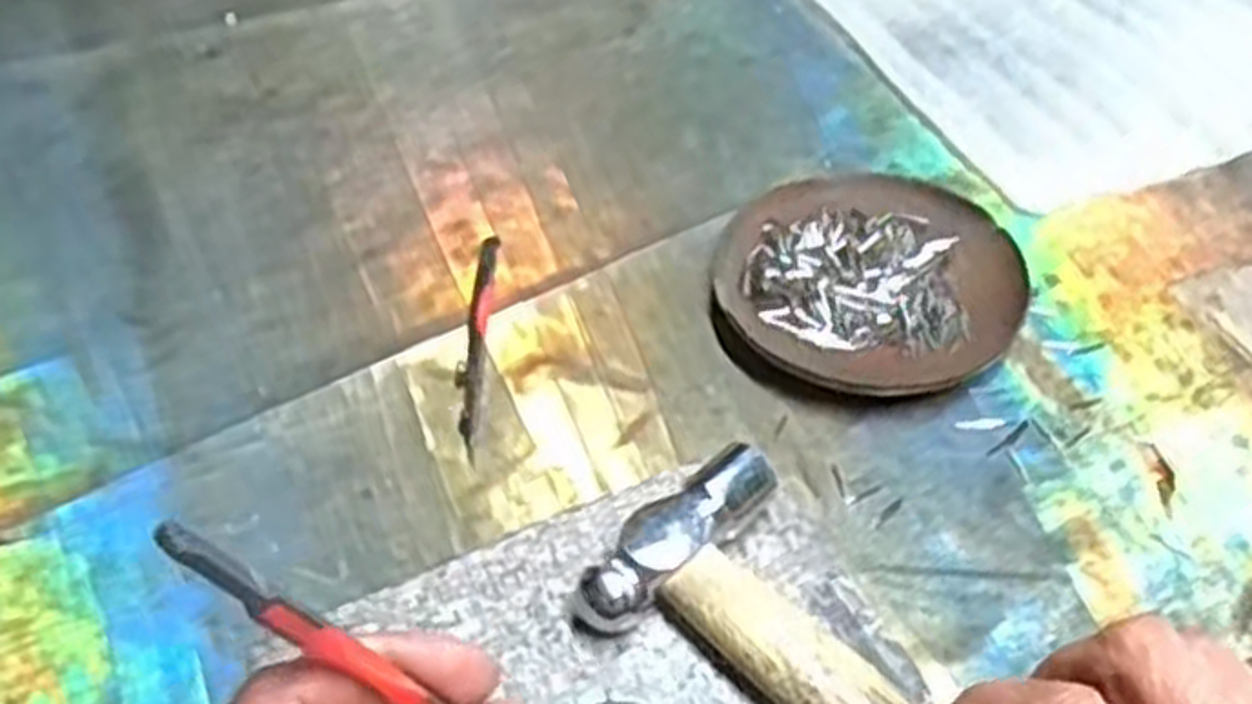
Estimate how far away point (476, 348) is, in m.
0.46
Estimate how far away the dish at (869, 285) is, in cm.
48.4
